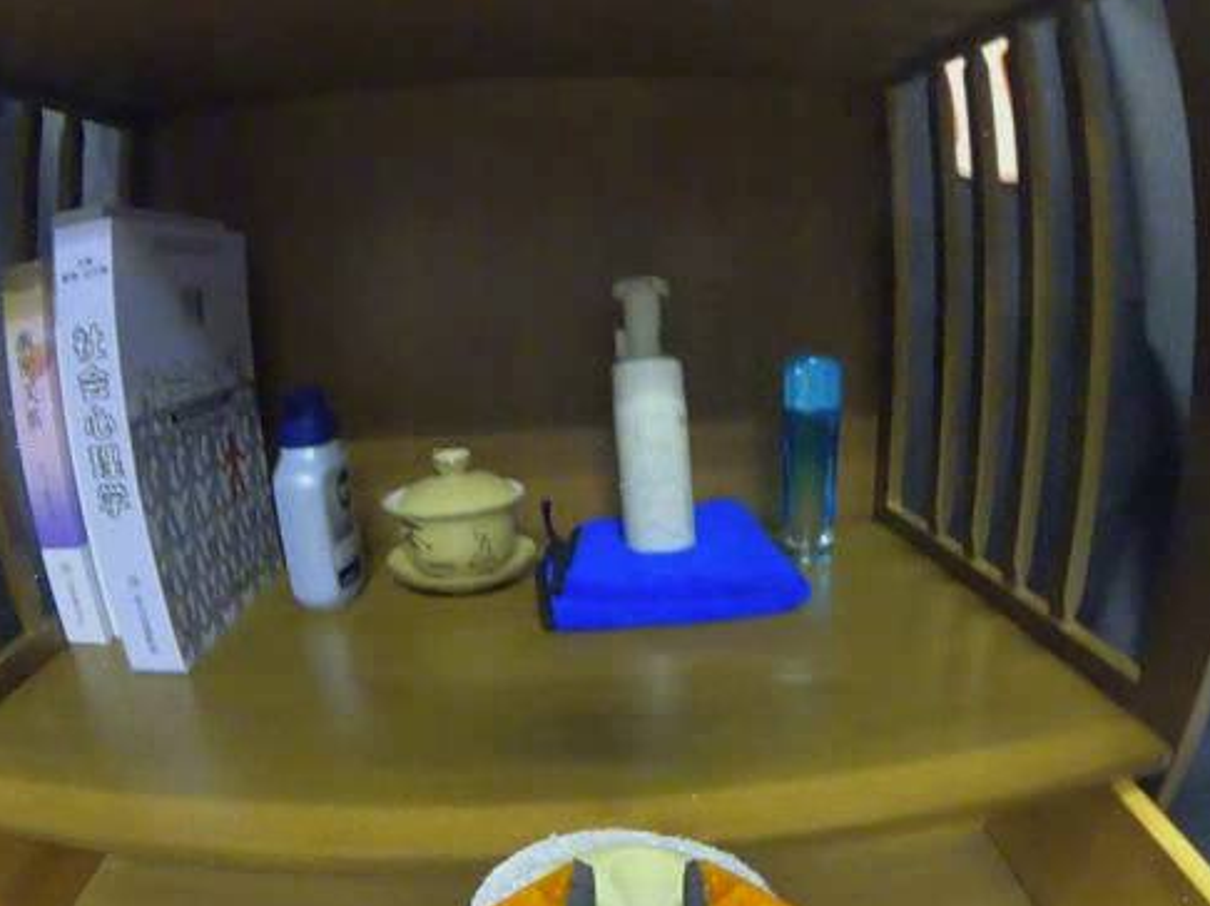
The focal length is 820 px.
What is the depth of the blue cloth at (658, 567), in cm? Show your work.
Physical size ≈ 12.7 cm
Edges: (556, 580), (781, 552)
Size in pixels = sqrt((781 - 556)^2 + (580 - 552)^2) = 227 px
Depth = focal length * physical size / size in pixels = 820 * 12.7 / 227 = 45.9 cm
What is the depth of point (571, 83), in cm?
46.7
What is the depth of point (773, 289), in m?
0.528
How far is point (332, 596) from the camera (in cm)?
43.2
